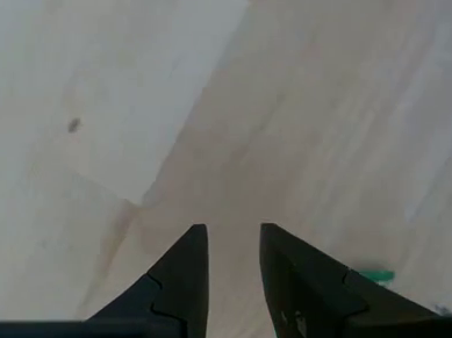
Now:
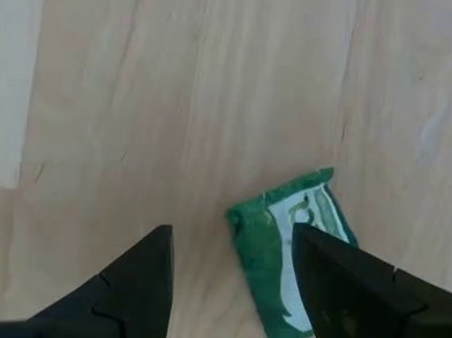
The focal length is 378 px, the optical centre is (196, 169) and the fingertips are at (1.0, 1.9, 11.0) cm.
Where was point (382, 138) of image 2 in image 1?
[436, 266]
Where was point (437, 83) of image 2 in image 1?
out of view
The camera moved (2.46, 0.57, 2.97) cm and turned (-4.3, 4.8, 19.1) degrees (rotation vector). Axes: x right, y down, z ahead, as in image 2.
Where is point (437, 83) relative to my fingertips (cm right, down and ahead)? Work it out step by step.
Same point in image 1: out of view, so can't triangulate
Depth by eye ≈ 12.2 cm
Right of the camera = (x − centre x) × depth ÷ focal length = (437 − 196) × 12.2 ÷ 378 = 7.8 cm
Down from the camera = (y − centre y) × depth ÷ focal length = (83 − 169) × 12.2 ÷ 378 = -2.8 cm
Offset = (right, down, depth) − fingertips = (7.8, -2.8, 12.2) − (1.0, 1.9, 11.0) = (6.8, -4.7, 1.2) cm
Between the fingers? no
